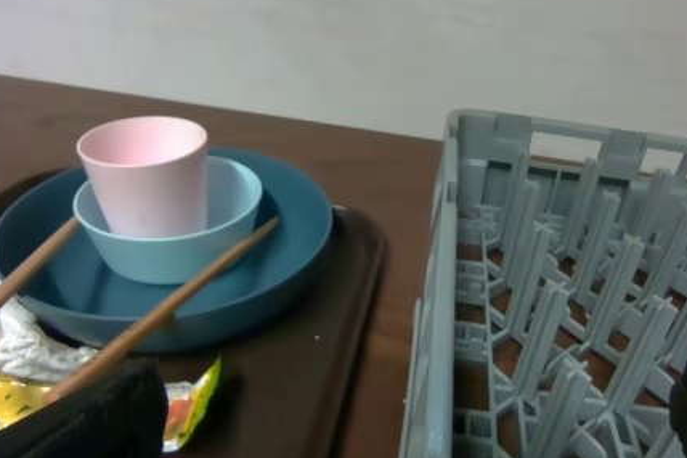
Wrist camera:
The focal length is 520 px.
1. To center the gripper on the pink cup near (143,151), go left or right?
Left
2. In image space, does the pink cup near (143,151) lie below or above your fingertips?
Above
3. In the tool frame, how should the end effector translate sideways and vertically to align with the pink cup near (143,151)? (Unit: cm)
Left by 18.1 cm, down by 3.7 cm
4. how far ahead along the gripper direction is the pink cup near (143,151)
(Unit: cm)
25.9 cm
